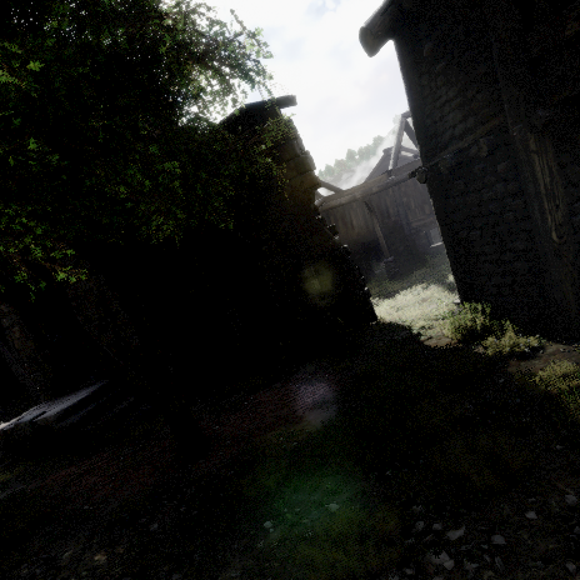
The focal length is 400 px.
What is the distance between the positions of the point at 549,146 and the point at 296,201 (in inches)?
230

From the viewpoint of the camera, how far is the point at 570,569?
2638mm

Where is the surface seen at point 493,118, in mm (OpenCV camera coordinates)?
(3463, -2881, 6877)

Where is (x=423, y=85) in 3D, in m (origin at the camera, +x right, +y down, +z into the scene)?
(2.74, -4.10, 8.41)

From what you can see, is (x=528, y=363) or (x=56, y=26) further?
(x=528, y=363)

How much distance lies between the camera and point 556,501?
331 cm

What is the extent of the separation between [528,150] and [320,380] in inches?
231

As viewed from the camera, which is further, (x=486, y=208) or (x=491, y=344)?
(x=486, y=208)

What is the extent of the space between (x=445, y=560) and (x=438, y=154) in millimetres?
7680

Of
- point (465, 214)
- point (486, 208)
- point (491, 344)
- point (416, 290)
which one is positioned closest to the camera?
point (491, 344)

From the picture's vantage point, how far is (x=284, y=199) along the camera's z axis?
10.7m

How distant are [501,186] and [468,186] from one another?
91cm

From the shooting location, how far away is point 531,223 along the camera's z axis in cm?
661

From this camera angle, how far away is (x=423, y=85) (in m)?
8.41

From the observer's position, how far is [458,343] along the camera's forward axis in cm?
838

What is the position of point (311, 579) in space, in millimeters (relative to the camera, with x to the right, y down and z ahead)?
(195, 2533, 3251)

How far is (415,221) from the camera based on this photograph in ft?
74.0

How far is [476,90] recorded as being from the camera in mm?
7074

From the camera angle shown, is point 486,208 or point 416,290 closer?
point 486,208

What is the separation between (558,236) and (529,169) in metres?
1.17

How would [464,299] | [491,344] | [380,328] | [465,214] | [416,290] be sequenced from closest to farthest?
[491,344]
[465,214]
[464,299]
[380,328]
[416,290]

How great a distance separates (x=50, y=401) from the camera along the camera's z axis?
13.8 metres

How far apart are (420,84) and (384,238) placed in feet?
45.6
